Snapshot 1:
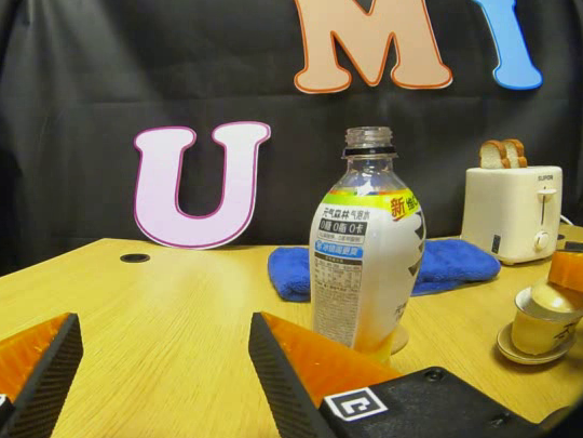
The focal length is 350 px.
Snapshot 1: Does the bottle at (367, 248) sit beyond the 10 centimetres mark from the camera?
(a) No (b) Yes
b
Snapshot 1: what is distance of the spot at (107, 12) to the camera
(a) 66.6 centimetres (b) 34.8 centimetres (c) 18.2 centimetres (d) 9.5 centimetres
a
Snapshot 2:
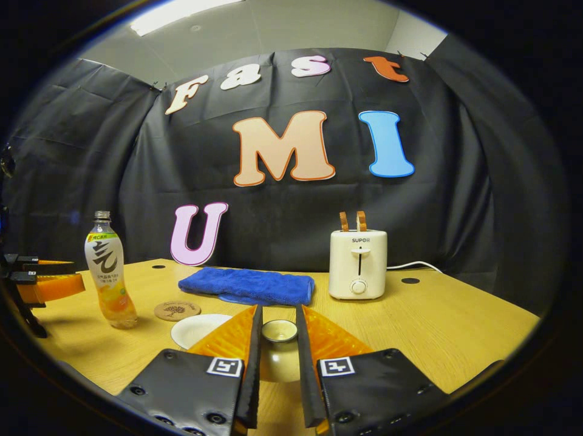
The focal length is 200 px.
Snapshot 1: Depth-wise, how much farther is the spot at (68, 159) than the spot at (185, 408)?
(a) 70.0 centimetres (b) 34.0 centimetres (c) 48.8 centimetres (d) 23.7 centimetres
c
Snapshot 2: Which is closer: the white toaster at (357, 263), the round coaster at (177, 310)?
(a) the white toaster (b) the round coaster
b
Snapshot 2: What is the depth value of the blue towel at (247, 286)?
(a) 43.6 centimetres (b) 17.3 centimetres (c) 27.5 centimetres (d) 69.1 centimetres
a
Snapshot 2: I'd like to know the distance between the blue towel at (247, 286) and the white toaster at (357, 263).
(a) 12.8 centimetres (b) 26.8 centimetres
b
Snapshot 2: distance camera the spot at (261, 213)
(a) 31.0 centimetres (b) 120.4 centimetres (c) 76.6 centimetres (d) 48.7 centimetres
c
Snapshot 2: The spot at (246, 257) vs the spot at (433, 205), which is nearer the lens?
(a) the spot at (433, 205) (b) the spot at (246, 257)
a
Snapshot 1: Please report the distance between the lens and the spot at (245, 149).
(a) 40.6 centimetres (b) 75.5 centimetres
b
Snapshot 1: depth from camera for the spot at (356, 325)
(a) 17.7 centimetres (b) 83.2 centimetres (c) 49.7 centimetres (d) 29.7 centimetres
a
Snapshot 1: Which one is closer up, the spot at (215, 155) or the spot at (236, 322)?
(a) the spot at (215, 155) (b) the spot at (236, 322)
b
